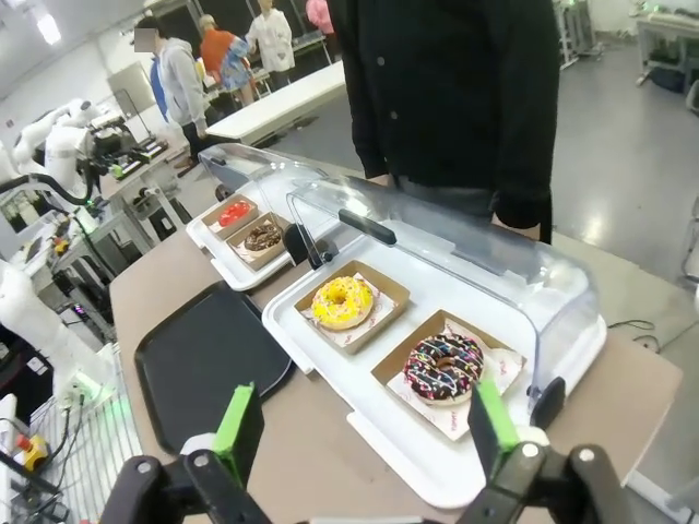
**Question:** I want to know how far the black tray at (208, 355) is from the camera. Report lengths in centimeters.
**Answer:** 69.2 centimeters

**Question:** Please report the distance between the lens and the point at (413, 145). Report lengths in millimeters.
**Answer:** 589 millimeters

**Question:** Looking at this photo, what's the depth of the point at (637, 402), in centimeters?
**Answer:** 33.7 centimeters

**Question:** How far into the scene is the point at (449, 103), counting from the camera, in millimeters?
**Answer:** 496 millimeters

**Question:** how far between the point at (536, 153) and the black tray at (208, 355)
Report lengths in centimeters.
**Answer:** 62.6 centimeters

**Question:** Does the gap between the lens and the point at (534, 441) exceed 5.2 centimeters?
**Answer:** Yes

